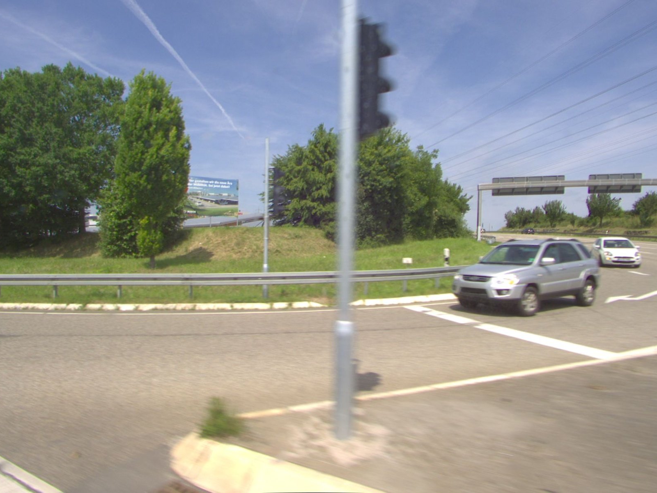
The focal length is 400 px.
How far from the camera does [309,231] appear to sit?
26.9 meters

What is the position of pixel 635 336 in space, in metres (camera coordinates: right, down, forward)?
(5.39, 1.53, 7.32)

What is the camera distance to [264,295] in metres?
11.2

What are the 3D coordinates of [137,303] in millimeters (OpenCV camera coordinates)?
(-5147, 1474, 10610)

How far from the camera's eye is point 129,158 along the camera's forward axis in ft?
49.9

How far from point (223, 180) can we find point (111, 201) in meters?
12.3

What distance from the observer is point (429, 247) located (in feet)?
98.0

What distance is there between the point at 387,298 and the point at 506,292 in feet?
11.2

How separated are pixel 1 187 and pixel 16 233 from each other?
6.59 meters

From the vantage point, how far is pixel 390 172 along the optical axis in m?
29.4

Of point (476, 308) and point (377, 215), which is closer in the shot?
point (476, 308)

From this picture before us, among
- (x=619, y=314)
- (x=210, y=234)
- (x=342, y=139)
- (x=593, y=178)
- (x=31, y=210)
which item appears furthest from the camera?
(x=593, y=178)

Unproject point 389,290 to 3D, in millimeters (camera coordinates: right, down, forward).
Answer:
(1960, 1372, 13049)

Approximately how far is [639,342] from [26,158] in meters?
27.5

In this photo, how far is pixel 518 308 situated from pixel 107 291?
435 inches

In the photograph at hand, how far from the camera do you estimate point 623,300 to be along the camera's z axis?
11.8 metres

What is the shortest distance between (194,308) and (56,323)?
9.97 feet

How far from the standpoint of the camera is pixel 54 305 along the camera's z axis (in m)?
10.7

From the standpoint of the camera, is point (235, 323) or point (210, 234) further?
point (210, 234)

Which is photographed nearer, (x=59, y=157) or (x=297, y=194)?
(x=59, y=157)

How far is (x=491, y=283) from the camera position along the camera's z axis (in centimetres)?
927

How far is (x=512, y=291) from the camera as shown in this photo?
8.98m

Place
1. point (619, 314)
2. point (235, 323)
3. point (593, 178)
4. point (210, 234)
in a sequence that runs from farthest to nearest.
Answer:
point (593, 178)
point (210, 234)
point (619, 314)
point (235, 323)
